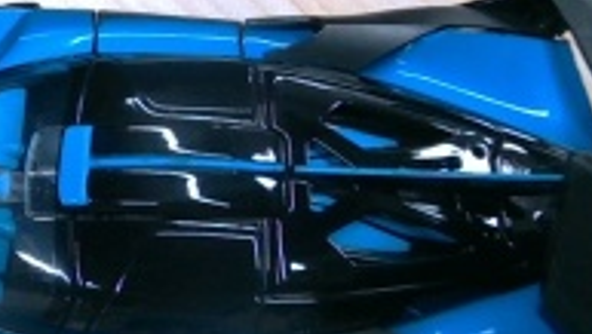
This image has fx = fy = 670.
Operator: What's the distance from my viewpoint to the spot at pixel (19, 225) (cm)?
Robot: 9 centimetres.
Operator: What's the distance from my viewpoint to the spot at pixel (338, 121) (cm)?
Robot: 10 centimetres.
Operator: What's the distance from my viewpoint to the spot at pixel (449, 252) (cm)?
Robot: 10 centimetres.
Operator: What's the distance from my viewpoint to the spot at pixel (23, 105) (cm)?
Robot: 9 centimetres.
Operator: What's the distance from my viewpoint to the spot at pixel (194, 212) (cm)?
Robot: 9 centimetres.
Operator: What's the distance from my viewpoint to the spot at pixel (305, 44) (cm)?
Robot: 11 centimetres.
